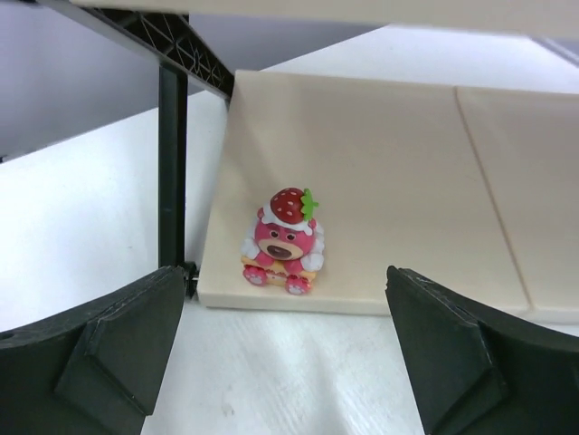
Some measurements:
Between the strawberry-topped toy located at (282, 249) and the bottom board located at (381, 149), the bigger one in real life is the bottom board.
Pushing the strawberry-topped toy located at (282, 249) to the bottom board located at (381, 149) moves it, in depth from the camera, farther
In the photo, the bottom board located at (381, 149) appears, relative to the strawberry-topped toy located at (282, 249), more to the right.
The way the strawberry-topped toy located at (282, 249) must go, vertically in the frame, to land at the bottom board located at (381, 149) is up.
